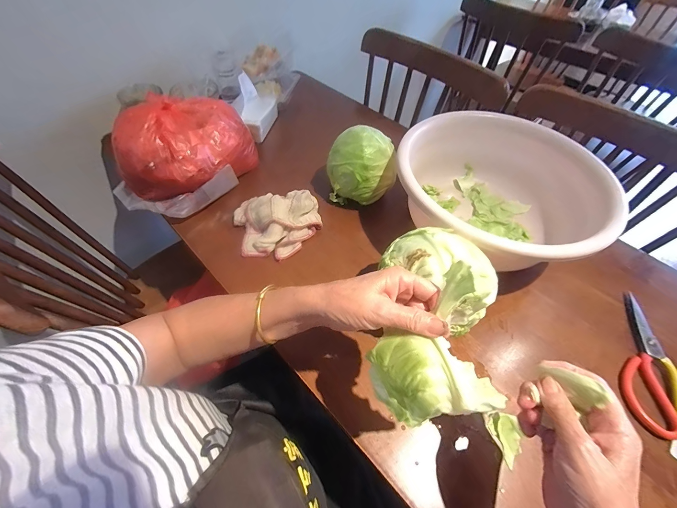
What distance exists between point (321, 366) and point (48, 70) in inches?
43.91

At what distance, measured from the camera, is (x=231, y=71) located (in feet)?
2.273

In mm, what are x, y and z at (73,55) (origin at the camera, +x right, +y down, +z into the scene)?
(-698, -524, 750)

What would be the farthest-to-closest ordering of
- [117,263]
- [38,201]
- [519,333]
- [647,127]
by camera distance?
[117,263], [38,201], [647,127], [519,333]

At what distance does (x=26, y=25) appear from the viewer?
0.650m

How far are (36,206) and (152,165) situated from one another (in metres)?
0.338

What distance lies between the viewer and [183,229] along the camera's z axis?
526mm

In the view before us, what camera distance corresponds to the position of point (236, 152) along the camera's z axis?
541 mm

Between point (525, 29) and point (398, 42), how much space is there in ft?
2.159

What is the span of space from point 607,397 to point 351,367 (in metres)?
0.256

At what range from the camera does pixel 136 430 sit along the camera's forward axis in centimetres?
20.9

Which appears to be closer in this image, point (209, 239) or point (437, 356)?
point (437, 356)

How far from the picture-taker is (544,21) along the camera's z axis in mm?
982

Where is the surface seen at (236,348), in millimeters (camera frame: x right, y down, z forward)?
(-114, 106, 318)

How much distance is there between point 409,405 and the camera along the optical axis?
0.247m

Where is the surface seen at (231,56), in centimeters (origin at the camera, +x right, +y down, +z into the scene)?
(-25.0, -46.1, 66.3)

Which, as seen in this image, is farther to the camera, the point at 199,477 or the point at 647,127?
the point at 647,127

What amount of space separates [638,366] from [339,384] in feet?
1.372

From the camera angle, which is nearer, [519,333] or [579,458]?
[579,458]

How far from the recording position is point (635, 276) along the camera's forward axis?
1.577 feet

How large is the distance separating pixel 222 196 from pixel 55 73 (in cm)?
74.8

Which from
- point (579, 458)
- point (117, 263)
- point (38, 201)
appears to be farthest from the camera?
point (117, 263)

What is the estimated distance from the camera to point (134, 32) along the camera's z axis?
2.344 ft
